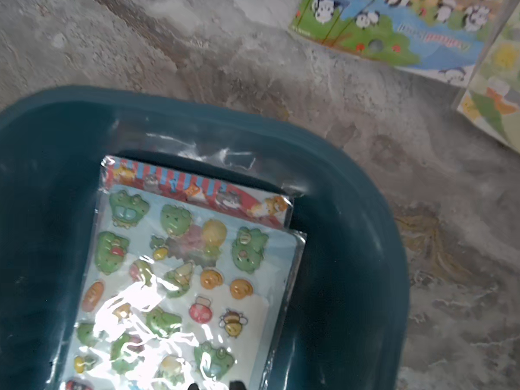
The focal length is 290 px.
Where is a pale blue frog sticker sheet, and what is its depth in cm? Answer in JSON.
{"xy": [190, 273], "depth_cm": 14.1}
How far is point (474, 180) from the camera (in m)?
0.148
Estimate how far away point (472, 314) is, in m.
0.144
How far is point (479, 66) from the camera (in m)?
0.150
